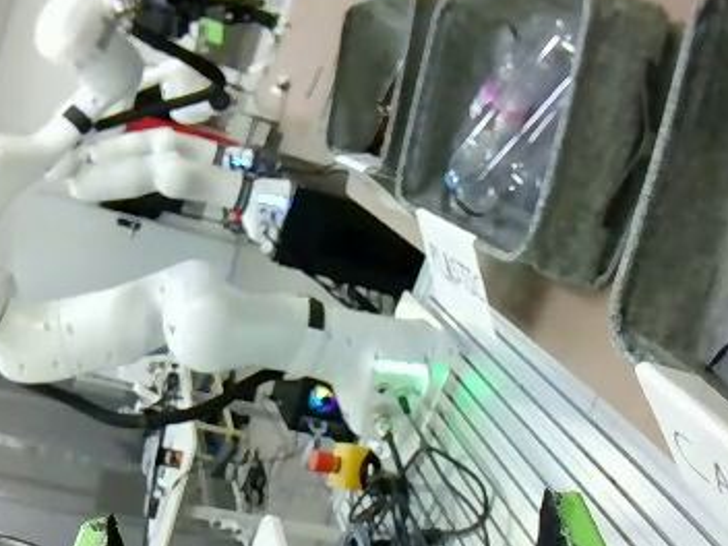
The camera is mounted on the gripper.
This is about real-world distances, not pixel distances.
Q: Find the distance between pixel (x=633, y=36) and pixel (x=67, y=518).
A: 148.3 in
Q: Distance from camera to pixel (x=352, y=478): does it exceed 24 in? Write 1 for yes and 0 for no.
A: 1
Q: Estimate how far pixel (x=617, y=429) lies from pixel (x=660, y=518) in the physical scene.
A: 4.5 in
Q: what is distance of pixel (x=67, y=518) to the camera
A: 138.8 in
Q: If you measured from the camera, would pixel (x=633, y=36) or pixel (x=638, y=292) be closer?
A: Pixel (x=638, y=292)
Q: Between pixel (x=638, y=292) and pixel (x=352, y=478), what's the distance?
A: 30.6 in
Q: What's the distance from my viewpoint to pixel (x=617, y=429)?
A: 26.3 in
